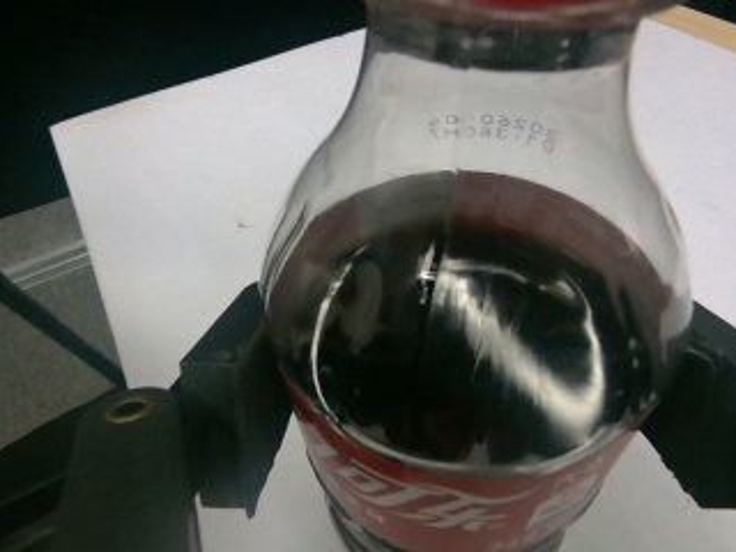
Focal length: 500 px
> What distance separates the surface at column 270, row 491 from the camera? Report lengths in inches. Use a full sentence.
Along the camera's viewing axis, the surface at column 270, row 491 is 7.8 in out.
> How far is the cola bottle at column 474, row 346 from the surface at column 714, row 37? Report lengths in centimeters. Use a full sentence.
The estimated distance from the surface at column 714, row 37 to the cola bottle at column 474, row 346 is 50.2 cm.
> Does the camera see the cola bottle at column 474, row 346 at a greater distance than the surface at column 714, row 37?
no
